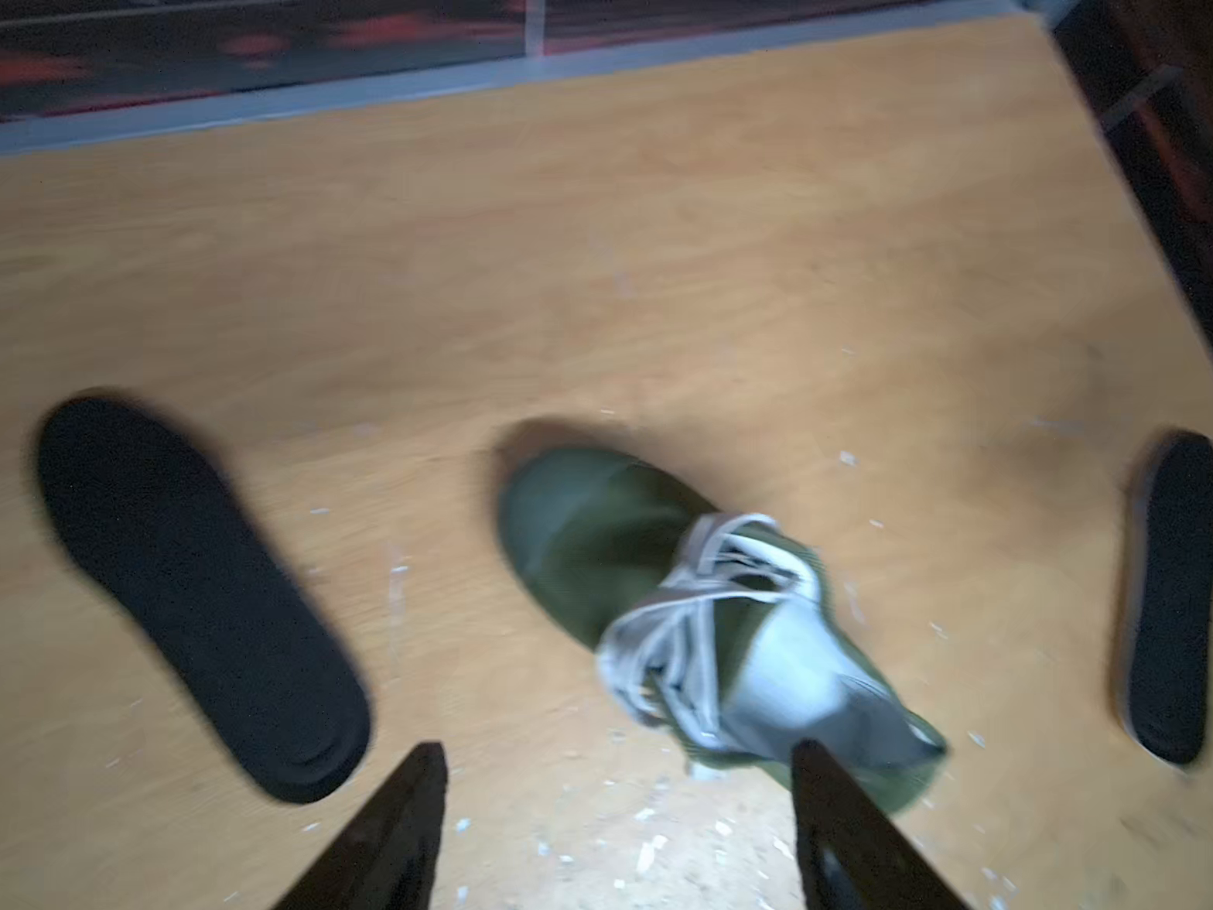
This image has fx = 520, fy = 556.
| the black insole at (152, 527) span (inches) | 9.3 |
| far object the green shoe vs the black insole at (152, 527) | black insole |
